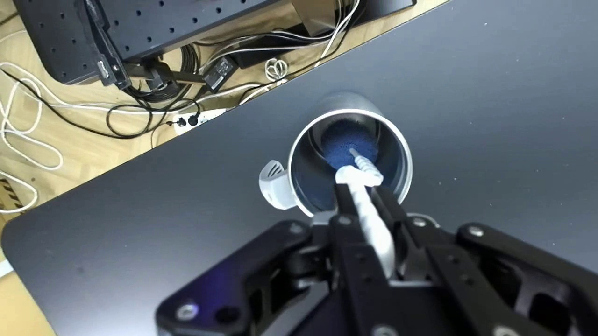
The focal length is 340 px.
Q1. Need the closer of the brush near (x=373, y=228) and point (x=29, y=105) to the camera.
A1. The brush near (x=373, y=228).

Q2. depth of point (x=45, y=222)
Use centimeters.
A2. 54 cm.

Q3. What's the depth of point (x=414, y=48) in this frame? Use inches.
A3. 17 in.

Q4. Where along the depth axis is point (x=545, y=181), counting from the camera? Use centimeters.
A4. 44 cm.

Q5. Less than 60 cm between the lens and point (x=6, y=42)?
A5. No.

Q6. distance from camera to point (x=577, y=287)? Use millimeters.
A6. 93 mm.

